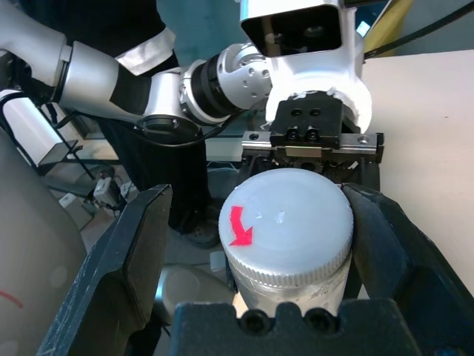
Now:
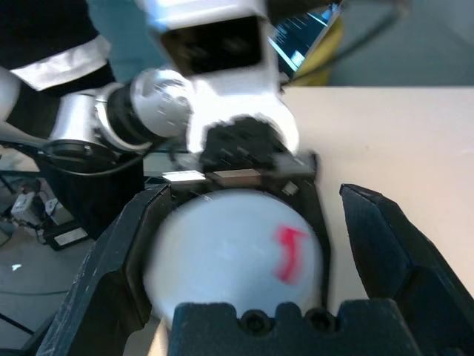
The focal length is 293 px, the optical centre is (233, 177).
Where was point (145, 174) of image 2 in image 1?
[207, 159]
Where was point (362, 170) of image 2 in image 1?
[443, 141]
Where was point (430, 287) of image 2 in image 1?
on the gripper
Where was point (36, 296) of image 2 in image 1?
hidden
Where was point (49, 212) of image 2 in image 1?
[123, 195]
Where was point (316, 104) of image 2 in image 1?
[387, 77]
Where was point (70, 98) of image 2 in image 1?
[160, 77]
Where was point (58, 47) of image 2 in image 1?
[132, 41]
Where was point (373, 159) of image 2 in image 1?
[456, 128]
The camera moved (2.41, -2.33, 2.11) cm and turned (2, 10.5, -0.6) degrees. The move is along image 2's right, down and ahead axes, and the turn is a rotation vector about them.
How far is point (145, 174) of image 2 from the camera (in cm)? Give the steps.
Match in image 1: (207, 159)
Lens distortion: small
Without the rotation = (207, 159) rotated by (-2, -10.5, 0.6) degrees = (152, 168)
Parallax in x = 152 − 145 = 7 px, too small to triangulate
Depth by eye ≈ 142.5 cm
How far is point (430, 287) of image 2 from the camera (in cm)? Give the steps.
Match in image 1: it moves with the camera, so can't triangulate
Depth by eye ≈ 7.4 cm
